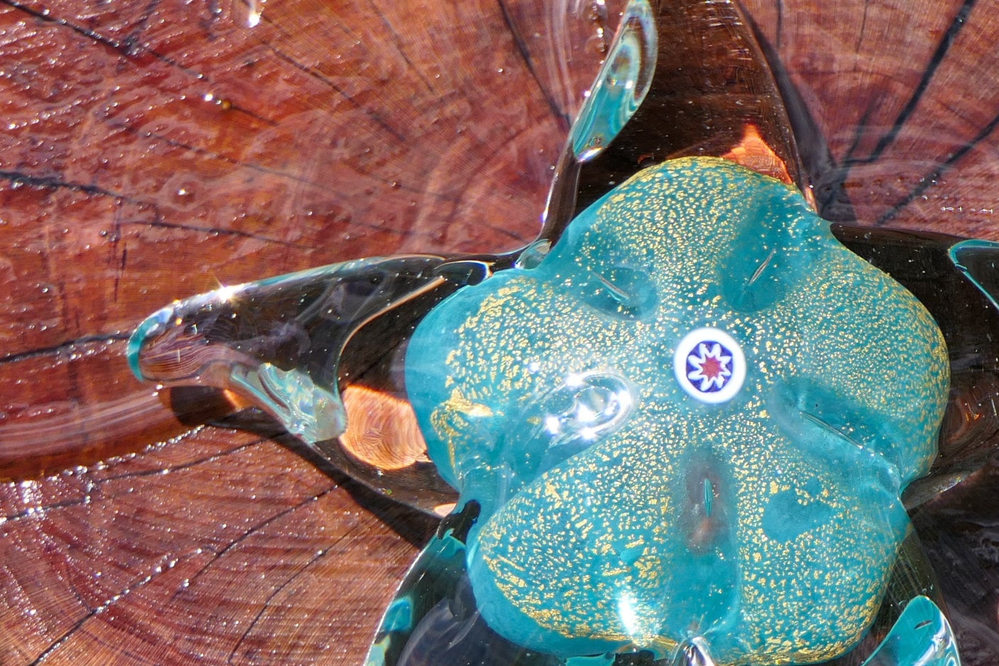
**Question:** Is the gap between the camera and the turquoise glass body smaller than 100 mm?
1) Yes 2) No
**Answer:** 2

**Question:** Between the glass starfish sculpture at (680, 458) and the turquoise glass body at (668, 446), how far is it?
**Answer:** 2 mm

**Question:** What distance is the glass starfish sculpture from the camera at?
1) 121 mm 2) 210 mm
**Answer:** 2

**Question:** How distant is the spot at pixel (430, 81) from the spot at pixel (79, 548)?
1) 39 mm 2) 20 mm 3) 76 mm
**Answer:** 3

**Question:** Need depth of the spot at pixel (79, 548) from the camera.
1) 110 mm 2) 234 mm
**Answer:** 2

